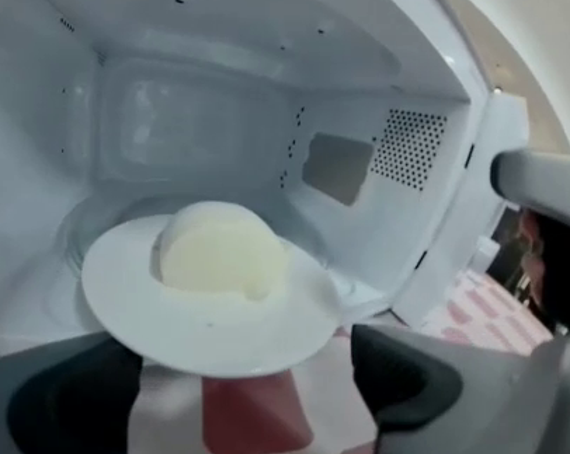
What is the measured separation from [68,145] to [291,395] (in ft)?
1.056

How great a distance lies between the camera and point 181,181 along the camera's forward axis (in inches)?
11.77

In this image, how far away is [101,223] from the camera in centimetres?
13.8

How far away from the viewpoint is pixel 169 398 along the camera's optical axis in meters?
0.094

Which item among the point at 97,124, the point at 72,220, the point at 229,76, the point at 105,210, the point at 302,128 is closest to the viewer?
the point at 72,220

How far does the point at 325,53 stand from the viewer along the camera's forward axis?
7.08 inches

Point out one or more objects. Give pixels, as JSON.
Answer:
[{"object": "white plate", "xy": [211, 313]}]

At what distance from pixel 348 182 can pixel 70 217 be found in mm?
282

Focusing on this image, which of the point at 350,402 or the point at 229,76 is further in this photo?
the point at 229,76

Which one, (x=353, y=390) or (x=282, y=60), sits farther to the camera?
(x=282, y=60)

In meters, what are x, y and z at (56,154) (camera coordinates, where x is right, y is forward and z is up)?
(-0.225, 0.131, 0.075)

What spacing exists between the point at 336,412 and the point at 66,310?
182mm

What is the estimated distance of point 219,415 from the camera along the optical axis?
98 millimetres

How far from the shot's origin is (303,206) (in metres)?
0.305

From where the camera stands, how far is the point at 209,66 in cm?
23.2

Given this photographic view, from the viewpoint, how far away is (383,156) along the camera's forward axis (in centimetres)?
20.0

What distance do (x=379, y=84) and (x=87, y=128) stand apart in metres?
0.337

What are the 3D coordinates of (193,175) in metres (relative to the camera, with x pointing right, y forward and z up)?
(-0.142, 0.304, 0.082)
